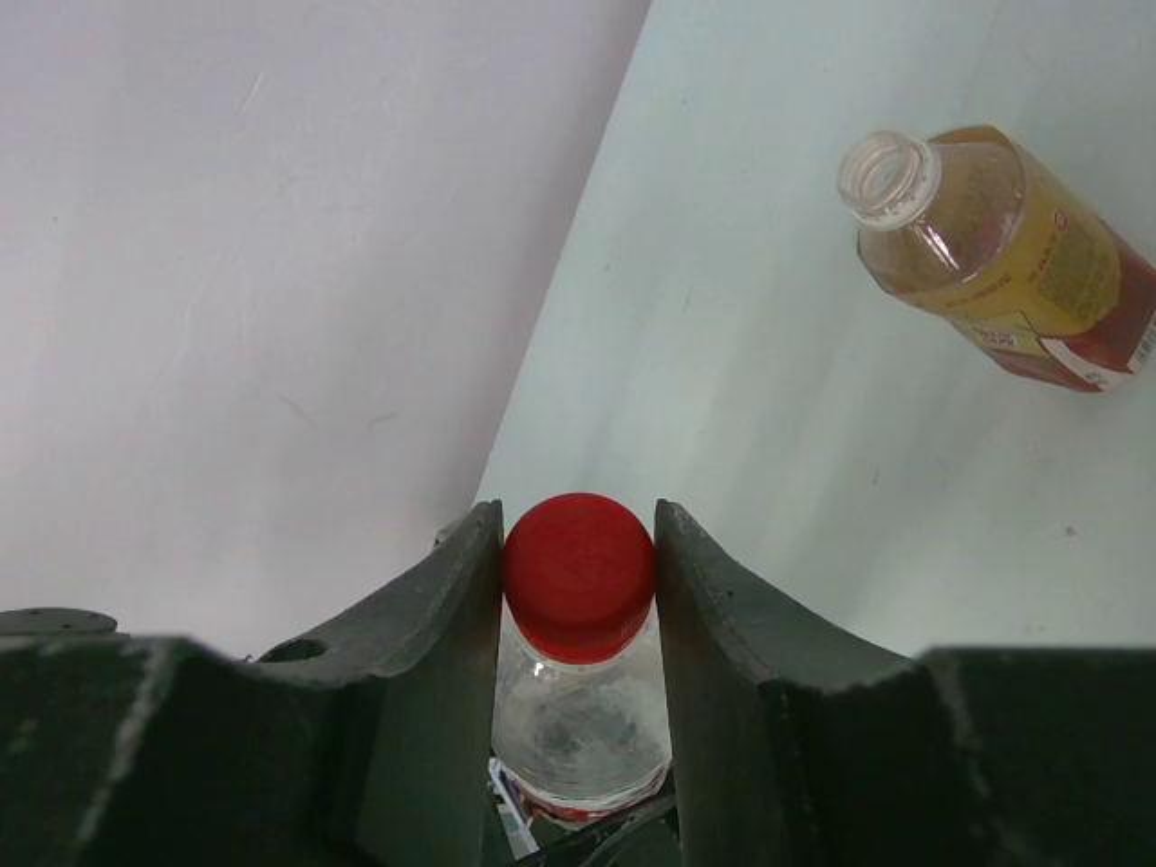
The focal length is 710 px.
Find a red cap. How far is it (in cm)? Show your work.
Location: (580, 551)
Edges: (578, 494), (578, 663)
Apparent size = 663 - 494 = 169 px
Physical size ≈ 3.3 cm
Distance = focal length × physical size / apparent size = 710 × 3.3 / 169 = 13.9 cm
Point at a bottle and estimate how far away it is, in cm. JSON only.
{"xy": [972, 233], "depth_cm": 23.9}
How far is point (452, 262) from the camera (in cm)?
78.7
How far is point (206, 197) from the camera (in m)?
0.660
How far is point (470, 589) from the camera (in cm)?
10.2
